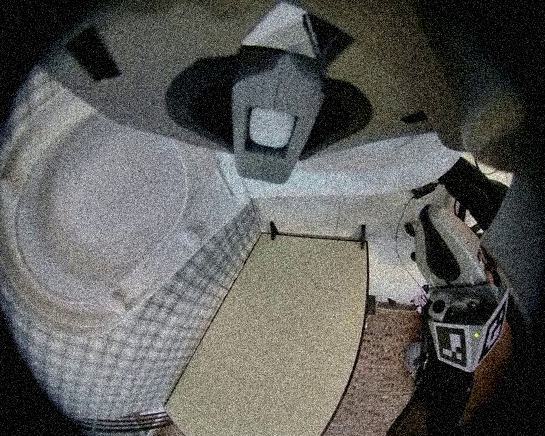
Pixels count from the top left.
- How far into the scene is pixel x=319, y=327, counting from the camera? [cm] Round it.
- 53 centimetres
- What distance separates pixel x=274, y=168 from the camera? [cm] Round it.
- 9 centimetres
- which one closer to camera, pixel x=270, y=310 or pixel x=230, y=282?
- pixel x=270, y=310
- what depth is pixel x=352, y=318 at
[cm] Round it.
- 50 centimetres
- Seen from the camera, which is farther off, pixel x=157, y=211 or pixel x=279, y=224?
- pixel x=279, y=224
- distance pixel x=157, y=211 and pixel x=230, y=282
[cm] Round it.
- 80 centimetres
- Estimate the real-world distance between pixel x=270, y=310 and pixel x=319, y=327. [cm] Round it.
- 30 centimetres
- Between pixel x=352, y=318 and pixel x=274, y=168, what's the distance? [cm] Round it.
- 80 centimetres
